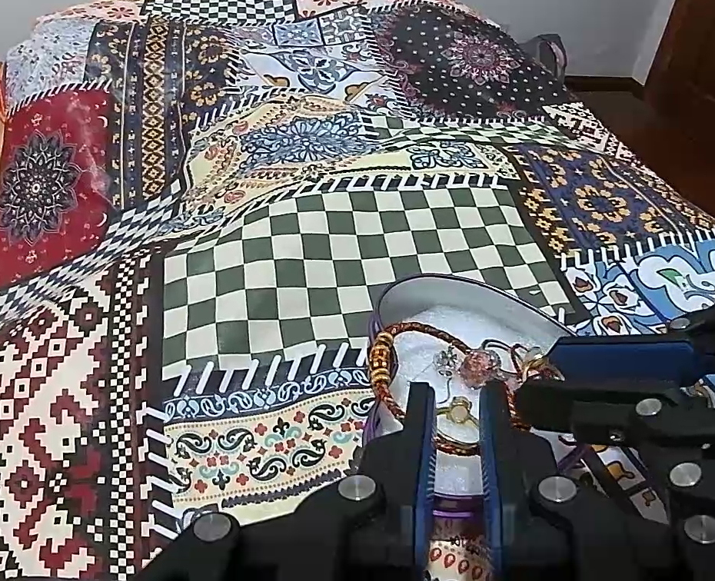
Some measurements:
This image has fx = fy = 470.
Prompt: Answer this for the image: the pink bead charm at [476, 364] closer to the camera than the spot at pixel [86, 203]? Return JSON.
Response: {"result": true}

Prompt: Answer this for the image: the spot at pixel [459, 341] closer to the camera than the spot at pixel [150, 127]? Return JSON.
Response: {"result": true}

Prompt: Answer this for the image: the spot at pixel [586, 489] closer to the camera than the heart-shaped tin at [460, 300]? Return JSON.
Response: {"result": true}

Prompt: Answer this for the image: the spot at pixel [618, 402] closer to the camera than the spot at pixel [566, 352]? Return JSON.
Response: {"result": true}

